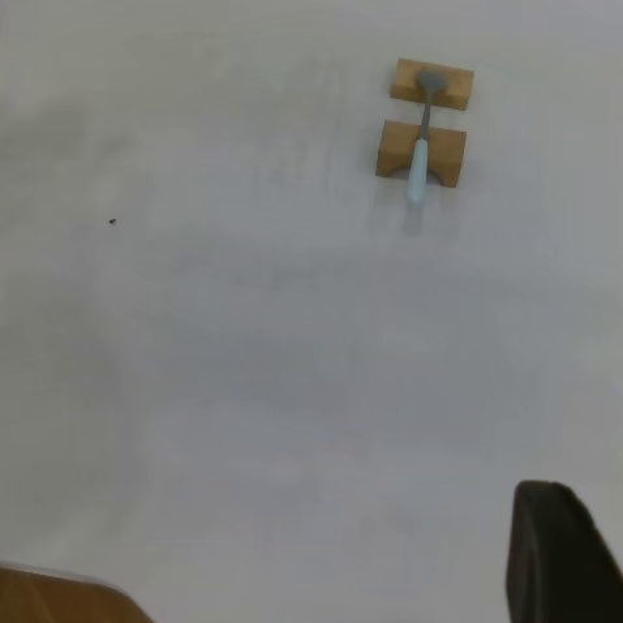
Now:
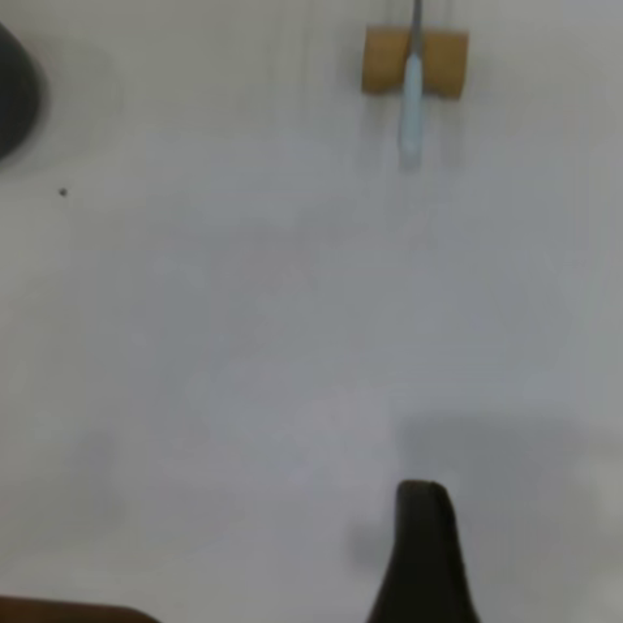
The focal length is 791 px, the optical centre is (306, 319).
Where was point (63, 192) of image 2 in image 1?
[112, 221]
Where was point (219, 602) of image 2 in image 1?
[198, 584]
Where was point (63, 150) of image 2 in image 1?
[117, 191]
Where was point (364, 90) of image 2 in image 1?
[377, 173]
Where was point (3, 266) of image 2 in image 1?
[46, 271]
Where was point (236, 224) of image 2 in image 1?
[258, 258]
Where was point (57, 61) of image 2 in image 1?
[126, 130]
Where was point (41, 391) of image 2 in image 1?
[58, 374]
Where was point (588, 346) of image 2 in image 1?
[566, 382]
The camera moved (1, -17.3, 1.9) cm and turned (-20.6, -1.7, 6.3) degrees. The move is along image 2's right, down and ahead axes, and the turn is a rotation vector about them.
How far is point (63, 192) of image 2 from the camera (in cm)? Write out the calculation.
Match in image 1: (112, 221)
Lens distortion: small
Without the rotation = (112, 221) rotated by (20.6, 1.7, -6.3) degrees = (89, -68)
Parallax in y = -68 - 192 = -260 px
Pixels from centre = -68 - 319 = -387 px
Depth = (focal length · move down - pixels from centre · move ahead) / parallax = (791 · (-17.3) - (-387) · 1.9) / (-260) = (-13684.3 - (-735.3)) / (-260) = -12949 / (-260) = 49.8 cm
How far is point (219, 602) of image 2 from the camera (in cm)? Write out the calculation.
Match in image 1: (198, 584)
Lens distortion: small
Without the rotation = (198, 584) rotated by (20.6, 1.7, -6.3) degrees = (240, 299)
Parallax in y = 299 - 602 = -303 px
Pixels from centre = 299 - 319 = -20 px
Depth = (focal length · move down - pixels from centre · move ahead) / parallax = (791 · (-17.3) - (-20) · 1.9) / (-303) = (-13684.3 - (-38)) / (-303) = -13646.3 / (-303) = 45.0 cm
